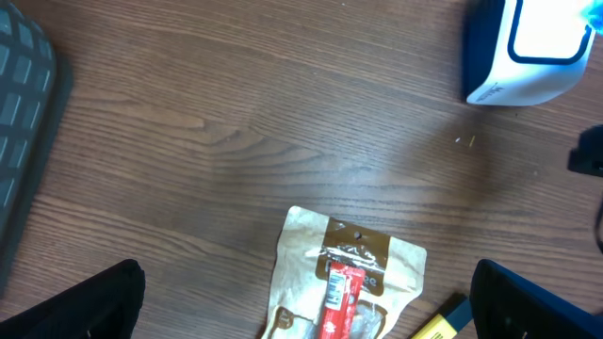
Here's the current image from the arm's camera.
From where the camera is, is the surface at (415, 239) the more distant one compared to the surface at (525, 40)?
Yes.

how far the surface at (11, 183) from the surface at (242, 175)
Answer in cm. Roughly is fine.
23

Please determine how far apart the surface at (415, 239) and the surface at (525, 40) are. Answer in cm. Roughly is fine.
22

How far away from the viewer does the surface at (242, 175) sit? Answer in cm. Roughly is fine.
33

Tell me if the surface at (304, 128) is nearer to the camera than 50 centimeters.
Yes.

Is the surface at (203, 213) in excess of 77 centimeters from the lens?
No.

